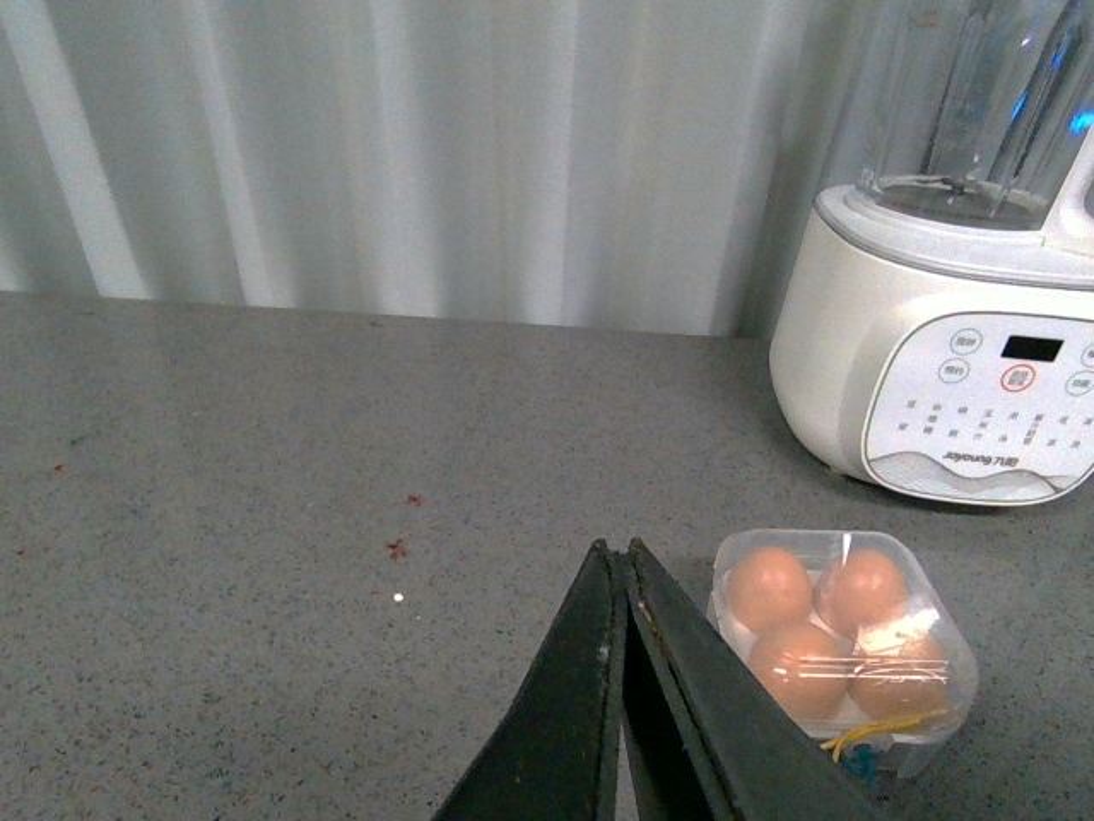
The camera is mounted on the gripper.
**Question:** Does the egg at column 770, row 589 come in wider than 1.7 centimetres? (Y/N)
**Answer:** Y

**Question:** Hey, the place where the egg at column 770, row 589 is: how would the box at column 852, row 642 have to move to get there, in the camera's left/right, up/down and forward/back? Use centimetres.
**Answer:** Left 3.0 centimetres; up 1.9 centimetres; forward 2.1 centimetres

